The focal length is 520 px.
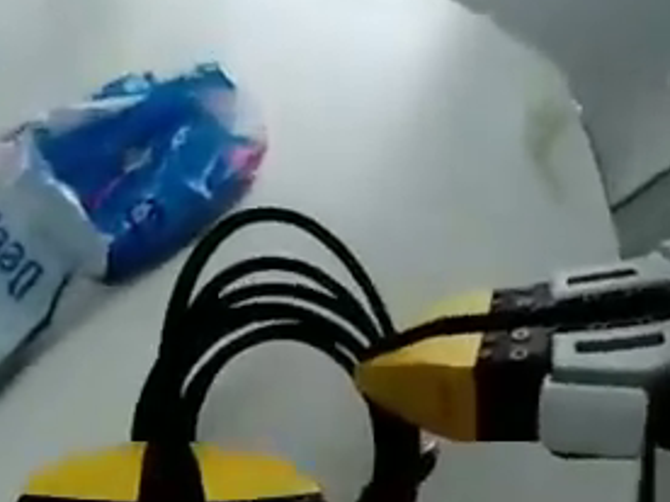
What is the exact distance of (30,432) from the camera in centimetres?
14.7

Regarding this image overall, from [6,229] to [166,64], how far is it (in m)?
0.206

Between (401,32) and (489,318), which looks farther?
(401,32)

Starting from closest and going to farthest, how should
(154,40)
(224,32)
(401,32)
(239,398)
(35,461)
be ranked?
(35,461), (239,398), (154,40), (224,32), (401,32)

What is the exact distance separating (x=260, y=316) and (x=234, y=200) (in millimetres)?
110

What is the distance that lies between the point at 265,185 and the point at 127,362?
13.8cm

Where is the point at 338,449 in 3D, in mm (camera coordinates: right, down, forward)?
(5, 80, 199)

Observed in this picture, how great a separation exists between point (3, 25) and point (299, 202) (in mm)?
258

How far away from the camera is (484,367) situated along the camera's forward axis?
135mm

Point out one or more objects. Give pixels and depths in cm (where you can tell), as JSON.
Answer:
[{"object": "coiled black cable", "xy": [256, 316]}, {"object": "blue tissue pack", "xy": [144, 146], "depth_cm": 22.4}]

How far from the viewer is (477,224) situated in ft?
1.171

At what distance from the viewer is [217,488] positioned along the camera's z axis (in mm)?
84

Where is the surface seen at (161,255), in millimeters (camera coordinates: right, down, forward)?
(-77, 3, 221)

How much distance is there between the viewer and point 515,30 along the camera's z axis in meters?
1.713

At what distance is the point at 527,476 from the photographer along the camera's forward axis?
0.229m

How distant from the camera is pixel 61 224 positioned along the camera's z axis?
7.22 inches

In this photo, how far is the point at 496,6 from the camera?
1.698m

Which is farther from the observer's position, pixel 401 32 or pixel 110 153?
pixel 401 32
